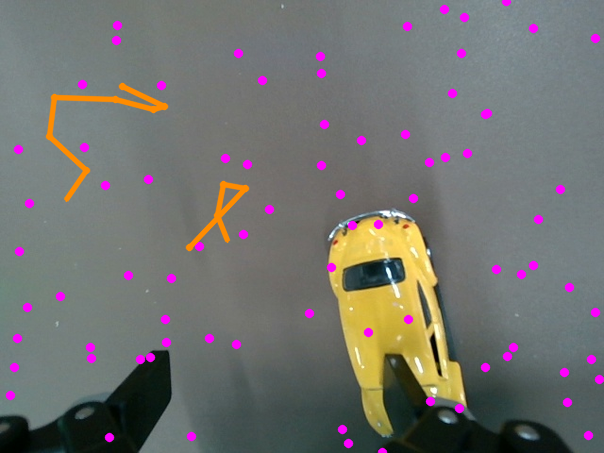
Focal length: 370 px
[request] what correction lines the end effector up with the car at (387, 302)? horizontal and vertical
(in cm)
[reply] 4.5 cm to the right, 3.0 cm up
